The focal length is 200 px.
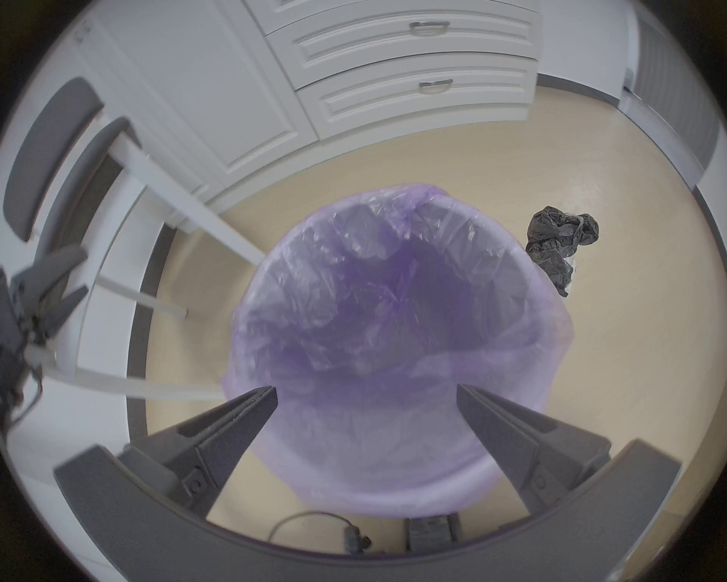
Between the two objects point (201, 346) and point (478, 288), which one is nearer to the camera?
point (478, 288)

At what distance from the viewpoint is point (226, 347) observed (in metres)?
0.444

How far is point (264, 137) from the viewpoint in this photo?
48.0 centimetres

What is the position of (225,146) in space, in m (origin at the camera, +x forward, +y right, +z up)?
(0.461, -0.448, 0.469)

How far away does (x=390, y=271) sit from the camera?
214 millimetres

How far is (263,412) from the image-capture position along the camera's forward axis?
0.077m

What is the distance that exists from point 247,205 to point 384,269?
72.3 cm

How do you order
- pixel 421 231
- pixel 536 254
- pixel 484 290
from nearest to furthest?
pixel 484 290, pixel 421 231, pixel 536 254

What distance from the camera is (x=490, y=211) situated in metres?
0.380

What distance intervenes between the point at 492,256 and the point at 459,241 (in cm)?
2.9

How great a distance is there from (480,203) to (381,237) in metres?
0.366

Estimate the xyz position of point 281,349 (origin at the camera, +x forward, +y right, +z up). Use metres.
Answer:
(0.170, -0.077, -0.054)

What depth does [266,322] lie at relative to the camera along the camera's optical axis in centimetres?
16.1

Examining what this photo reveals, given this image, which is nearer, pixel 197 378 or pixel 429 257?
pixel 429 257

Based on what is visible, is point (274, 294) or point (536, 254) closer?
point (274, 294)

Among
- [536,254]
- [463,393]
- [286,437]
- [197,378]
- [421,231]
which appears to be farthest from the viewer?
[197,378]

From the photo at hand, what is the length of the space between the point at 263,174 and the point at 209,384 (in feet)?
2.340

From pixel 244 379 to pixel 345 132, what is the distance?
0.710 metres

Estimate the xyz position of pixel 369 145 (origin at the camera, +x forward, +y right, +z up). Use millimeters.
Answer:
(585, 20, 504)

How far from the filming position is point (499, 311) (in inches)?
5.01

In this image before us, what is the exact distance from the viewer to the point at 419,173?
0.477 meters

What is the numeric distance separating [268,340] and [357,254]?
0.117 metres

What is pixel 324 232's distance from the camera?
17.1cm
